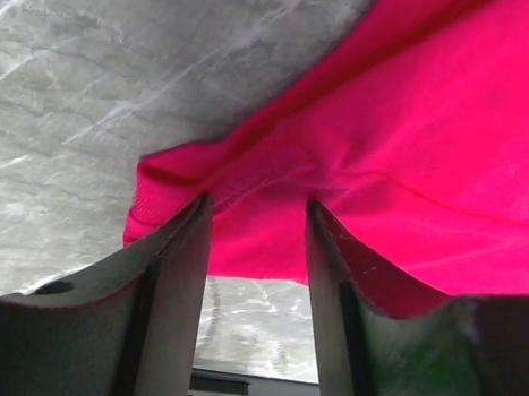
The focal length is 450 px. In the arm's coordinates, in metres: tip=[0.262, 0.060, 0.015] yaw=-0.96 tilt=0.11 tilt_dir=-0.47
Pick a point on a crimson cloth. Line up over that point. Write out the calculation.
Crimson cloth: at (464, 132)
Where the gripper would land: (258, 206)
Error right in the picture ≈ 0.061 m
Error up in the picture ≈ 0.033 m
Picture right, in the arm's axes = (cos(yaw), sin(yaw)) = (cos(-0.96), sin(-0.96)) = (0.574, -0.819)
Picture up, in the arm's axes = (-sin(yaw), cos(yaw)) = (0.819, 0.574)
Move = error right × picture right + error up × picture up = 0.061 × (0.574, -0.819) + 0.033 × (0.819, 0.574) = (0.062, -0.031) m
New position = tip + move = (0.262, 0.060) + (0.062, -0.031) = (0.324, 0.029) m
Length of the move = √(0.062² + (-0.031)²) = 0.069 m
Lined up before the move (within 0.02 m)? 0.069 ≥ 0.02, so no
